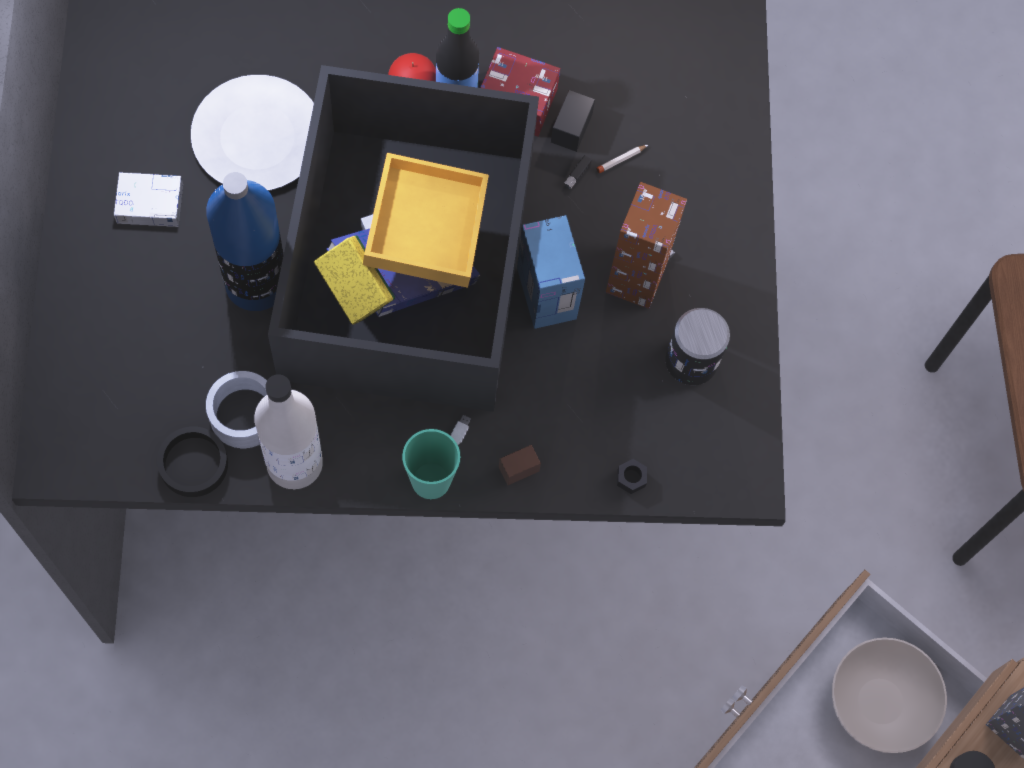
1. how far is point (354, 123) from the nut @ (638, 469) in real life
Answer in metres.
0.64 meters
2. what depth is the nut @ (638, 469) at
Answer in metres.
2.47 meters
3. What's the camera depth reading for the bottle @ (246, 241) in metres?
2.32 meters
